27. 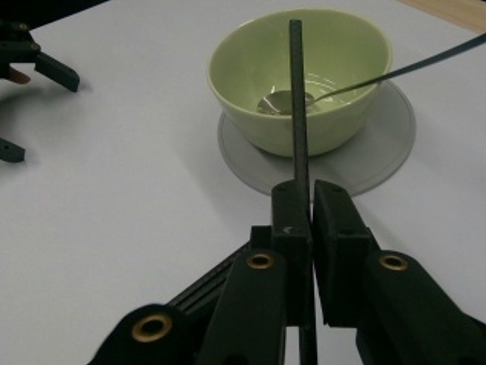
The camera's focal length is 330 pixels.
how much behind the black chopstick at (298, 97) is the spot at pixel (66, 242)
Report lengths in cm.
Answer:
12.6 cm
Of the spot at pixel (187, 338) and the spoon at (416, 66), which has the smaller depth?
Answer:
The spot at pixel (187, 338)
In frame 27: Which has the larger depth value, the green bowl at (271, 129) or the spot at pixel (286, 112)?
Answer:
The spot at pixel (286, 112)
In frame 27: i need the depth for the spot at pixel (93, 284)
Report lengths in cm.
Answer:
22.8 cm
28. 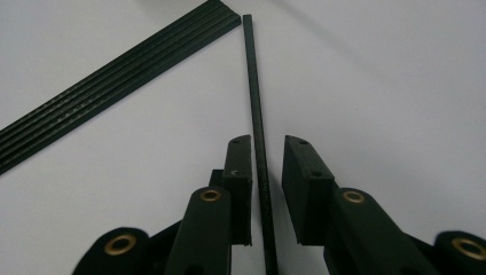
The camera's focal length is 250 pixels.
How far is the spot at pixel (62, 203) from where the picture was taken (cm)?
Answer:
12.6 cm
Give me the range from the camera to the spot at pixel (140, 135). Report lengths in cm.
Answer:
13.9 cm
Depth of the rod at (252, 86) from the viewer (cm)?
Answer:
14.5 cm
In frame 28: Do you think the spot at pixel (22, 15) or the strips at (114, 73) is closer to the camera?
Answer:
The strips at (114, 73)
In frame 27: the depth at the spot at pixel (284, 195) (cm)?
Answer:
9.3 cm
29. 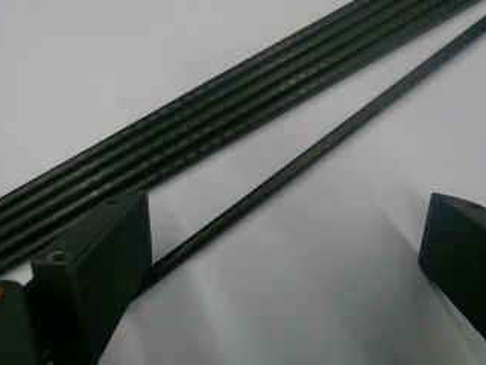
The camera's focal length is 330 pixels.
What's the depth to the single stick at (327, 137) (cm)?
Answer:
11.8 cm
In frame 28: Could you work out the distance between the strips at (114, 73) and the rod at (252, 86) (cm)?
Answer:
8.9 cm
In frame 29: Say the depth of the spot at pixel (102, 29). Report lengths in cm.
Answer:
14.3 cm
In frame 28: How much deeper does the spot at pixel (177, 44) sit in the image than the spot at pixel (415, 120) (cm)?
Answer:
3.6 cm
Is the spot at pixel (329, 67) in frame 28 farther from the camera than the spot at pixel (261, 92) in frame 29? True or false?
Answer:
True
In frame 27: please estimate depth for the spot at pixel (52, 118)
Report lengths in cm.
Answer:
34.5 cm
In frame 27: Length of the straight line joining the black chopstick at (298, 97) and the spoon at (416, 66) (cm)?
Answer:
8.4 cm
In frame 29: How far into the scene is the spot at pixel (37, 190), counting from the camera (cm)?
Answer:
11.1 cm
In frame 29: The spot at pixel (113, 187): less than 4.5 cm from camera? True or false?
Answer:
False
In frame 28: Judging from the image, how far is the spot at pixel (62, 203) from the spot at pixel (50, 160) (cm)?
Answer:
2.9 cm
